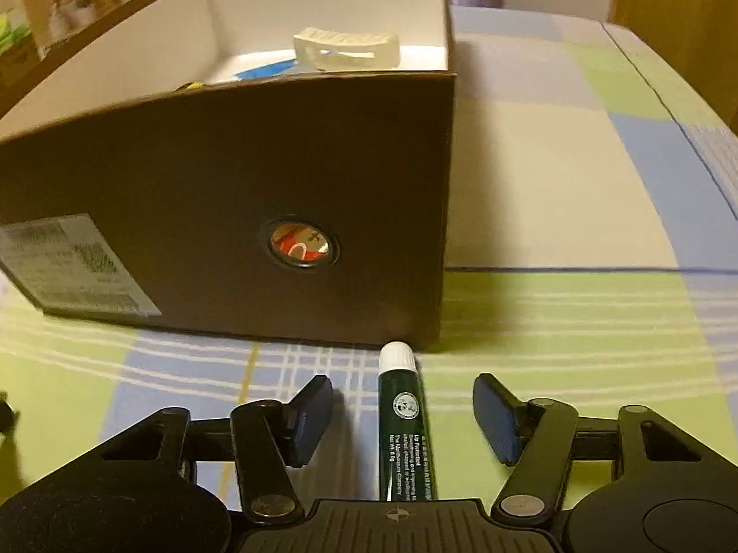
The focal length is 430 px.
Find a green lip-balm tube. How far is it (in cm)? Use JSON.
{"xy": [405, 434], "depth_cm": 12.1}
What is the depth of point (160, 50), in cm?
28.2
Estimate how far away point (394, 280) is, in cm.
13.9
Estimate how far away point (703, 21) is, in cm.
42.6
